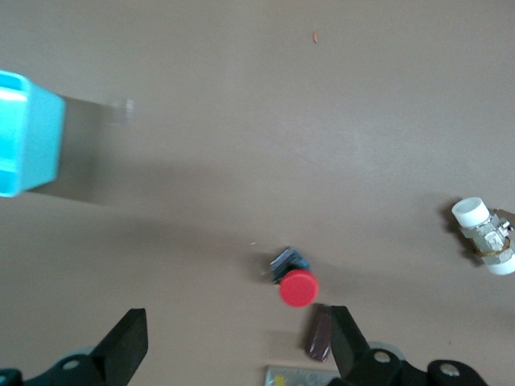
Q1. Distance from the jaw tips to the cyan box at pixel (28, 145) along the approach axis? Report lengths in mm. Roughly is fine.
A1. ~127 millimeters.

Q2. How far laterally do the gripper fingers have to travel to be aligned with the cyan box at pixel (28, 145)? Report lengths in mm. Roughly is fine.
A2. Left: 201 millimeters.

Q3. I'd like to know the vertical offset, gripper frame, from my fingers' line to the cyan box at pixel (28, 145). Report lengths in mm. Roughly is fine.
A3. Up: 98 millimeters.

